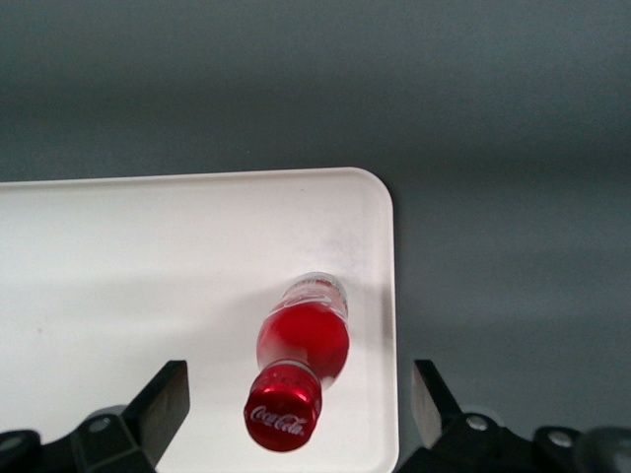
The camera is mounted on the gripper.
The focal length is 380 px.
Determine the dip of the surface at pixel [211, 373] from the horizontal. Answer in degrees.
0
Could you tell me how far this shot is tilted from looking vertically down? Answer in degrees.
4
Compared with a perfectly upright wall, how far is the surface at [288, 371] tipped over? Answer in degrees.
9
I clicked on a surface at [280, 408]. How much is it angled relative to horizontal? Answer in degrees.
12
